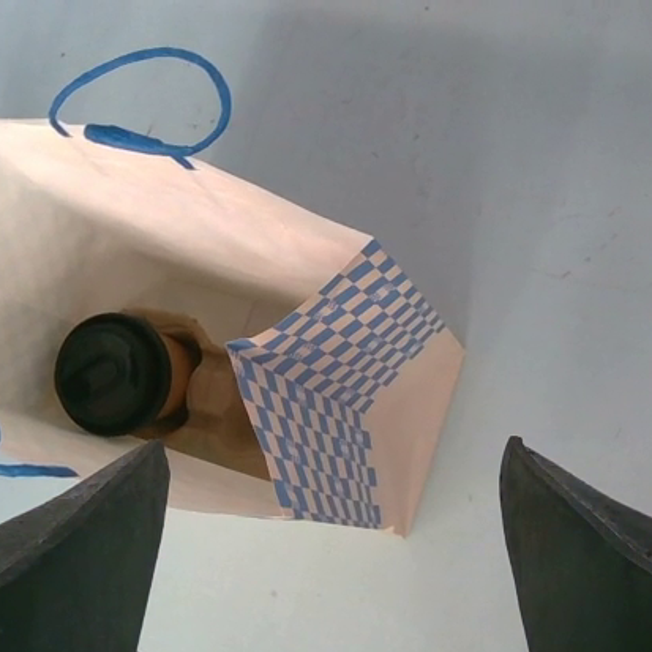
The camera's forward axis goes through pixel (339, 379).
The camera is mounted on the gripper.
Prompt: From the gripper camera's point of view, where exactly is the round black lid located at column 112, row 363? Please answer with x, y, z in inches using the axes x right, y forward, z up.
Response: (-6.2, 18.7, 0.4)

